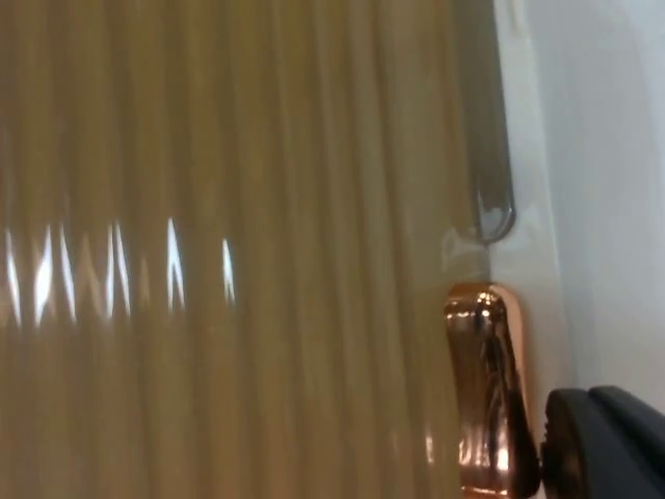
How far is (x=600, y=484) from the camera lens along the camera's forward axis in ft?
0.370

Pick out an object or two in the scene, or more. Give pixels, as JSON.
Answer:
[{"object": "copper handle", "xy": [484, 390]}]
